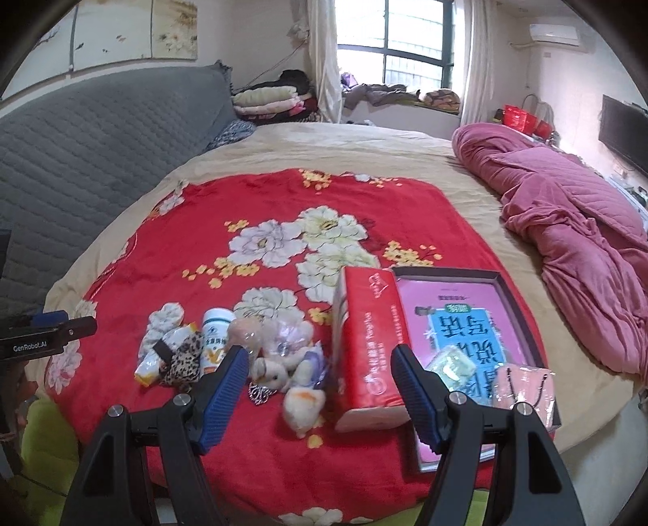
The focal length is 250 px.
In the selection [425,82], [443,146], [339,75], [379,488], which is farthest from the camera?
[425,82]

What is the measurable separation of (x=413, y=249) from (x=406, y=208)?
16.6 centimetres

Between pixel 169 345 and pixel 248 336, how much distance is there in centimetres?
12.1

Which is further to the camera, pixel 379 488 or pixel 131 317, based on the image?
pixel 131 317

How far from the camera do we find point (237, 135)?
4.214 ft

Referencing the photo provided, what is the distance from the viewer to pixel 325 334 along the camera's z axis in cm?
33.2

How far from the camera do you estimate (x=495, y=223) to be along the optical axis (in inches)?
23.30

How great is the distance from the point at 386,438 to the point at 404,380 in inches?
7.45

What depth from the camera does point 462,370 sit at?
0.849ft

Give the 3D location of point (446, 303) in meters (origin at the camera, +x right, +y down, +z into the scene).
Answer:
(0.202, 0.034, 0.367)

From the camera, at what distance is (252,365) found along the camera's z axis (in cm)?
27.4

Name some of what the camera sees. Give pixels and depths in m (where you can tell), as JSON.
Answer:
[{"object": "mint packet", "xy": [452, 366], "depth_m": 0.264}, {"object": "plush toys", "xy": [292, 372]}, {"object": "dark shallow tray", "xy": [508, 300], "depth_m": 0.348}, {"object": "pink pouch", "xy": [524, 384], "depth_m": 0.216}, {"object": "bunched pink quilt", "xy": [567, 226]}, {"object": "red tissue pack", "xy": [368, 347], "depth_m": 0.227}]

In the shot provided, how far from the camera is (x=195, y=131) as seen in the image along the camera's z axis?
1.051 meters

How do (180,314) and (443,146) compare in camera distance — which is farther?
(443,146)

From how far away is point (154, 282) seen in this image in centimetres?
39.9

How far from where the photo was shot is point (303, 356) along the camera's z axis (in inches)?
11.29

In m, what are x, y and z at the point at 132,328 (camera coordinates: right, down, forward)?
(-0.314, 0.076, 0.319)

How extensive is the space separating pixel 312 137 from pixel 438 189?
2.738 ft
